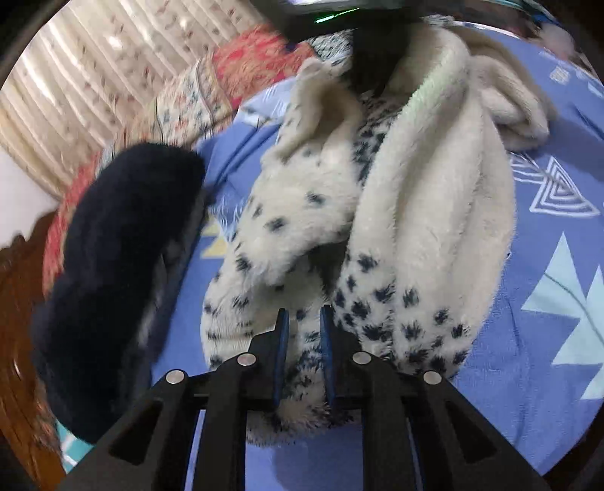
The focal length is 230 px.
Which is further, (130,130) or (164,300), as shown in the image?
(130,130)

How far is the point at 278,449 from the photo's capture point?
118 millimetres

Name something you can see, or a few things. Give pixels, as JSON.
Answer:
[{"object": "blue bedsheet", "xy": [535, 340]}, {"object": "spotted fleece garment", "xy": [339, 226]}]

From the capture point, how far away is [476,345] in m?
0.099

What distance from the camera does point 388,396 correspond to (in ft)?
0.205

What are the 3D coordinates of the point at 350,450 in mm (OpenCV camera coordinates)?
(28, 113, 99)

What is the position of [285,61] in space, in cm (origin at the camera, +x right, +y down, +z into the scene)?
(-3.9, -43.0, 37.3)

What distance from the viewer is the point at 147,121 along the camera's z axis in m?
0.412

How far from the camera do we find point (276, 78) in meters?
0.379

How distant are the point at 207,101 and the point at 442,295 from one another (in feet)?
1.797

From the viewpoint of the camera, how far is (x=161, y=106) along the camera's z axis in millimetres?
408

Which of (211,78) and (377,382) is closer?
(377,382)

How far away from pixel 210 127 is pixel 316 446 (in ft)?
1.704

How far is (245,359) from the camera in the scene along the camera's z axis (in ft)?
0.272

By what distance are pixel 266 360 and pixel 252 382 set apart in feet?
0.041

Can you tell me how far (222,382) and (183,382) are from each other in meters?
0.016

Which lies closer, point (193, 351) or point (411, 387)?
point (411, 387)

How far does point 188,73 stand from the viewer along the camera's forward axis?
0.415m
